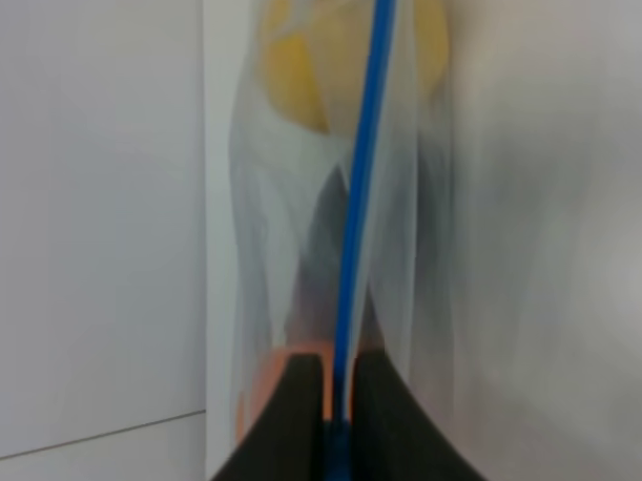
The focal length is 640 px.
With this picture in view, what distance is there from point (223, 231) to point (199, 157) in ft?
0.213

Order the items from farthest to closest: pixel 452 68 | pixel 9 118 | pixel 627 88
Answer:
1. pixel 9 118
2. pixel 452 68
3. pixel 627 88

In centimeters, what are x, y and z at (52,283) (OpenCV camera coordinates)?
(-19.7, 3.1, 47.1)

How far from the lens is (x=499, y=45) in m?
0.238

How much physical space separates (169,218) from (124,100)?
0.098m

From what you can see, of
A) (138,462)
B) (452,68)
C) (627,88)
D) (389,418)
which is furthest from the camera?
(138,462)

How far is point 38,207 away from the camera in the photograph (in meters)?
0.454

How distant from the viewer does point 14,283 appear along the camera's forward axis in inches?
18.03

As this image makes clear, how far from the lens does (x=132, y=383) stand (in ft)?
1.720

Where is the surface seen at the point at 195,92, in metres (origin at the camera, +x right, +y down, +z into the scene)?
(-0.097, -0.114, 0.496)

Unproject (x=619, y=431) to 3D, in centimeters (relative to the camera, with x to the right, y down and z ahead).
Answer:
(10.3, 6.6, 22.1)

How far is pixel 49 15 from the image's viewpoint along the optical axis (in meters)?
0.429

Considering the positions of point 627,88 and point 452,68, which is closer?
point 627,88

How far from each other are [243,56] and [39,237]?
0.195 m

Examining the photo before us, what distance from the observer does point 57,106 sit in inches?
17.51

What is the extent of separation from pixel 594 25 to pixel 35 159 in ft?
1.223

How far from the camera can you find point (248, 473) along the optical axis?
82mm

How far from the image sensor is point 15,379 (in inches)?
18.68

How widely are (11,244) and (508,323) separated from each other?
0.353 m

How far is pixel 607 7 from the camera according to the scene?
20.0 cm

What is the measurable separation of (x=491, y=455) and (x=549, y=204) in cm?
11.1

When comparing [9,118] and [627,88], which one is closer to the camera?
[627,88]

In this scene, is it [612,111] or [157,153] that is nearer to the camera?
[612,111]
